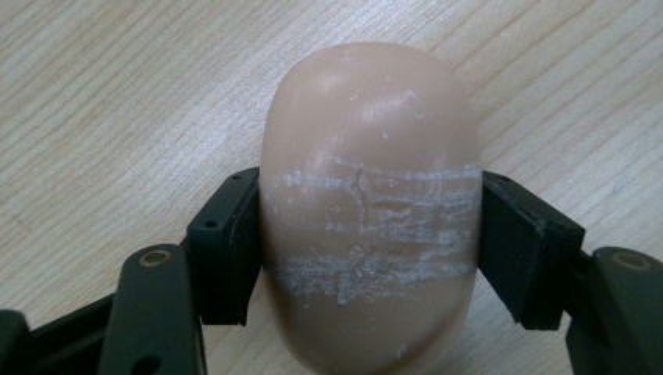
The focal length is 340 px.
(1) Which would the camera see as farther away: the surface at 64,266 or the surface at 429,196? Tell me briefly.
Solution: The more distant is the surface at 64,266.
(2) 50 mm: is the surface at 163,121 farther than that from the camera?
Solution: Yep
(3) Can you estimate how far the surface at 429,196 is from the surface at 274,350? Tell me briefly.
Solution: 78 mm
